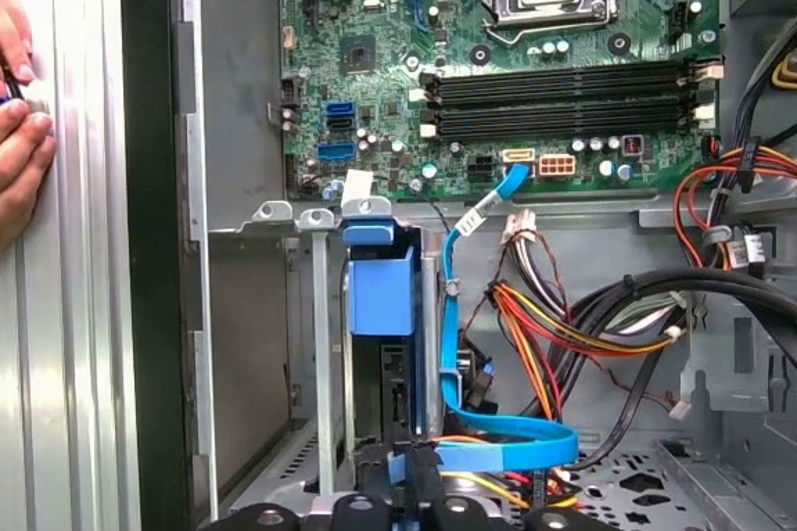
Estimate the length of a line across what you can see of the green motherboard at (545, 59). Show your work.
True size ~ 24.2 cm
Edges: (283, 59), (717, 59)
Apparent size = 717 - 283 = 434 px
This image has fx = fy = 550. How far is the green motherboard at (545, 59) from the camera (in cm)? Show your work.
Depth = focal length * true size / apparent size = 550 * 24.2 / 434 = 30.7 cm
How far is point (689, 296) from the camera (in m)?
0.262
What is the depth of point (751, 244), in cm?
25.4
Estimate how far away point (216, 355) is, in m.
0.250
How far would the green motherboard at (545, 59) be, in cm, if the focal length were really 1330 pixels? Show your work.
Depth = focal length * true size / apparent size = 1330 * 24.2 / 434 = 74.2 cm
